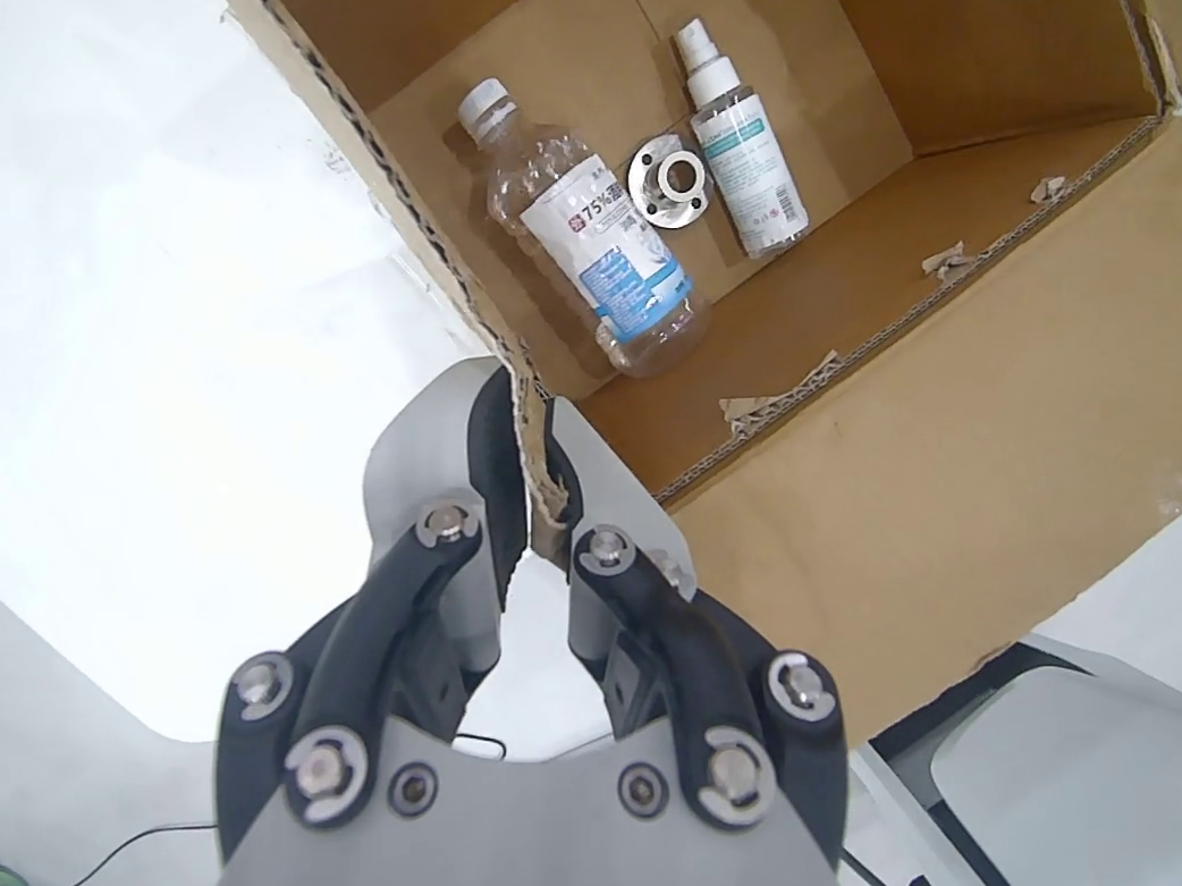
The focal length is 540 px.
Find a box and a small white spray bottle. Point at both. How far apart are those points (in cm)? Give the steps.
Box: pixel (965, 5), depth ≈ 25.6 cm
Small white spray bottle: pixel (733, 129), depth ≈ 31.7 cm
Offset in the image plane ≈ 11.0 cm
Depth offset = 31.7 − 25.6 = 6.1 cm
Straight-line distance = √(offset in the image plane² + depth offset²) = √(11.0² + 6.1²) = 12.6 cm
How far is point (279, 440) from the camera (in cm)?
38.4
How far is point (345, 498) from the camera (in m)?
0.404
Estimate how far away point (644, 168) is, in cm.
33.8
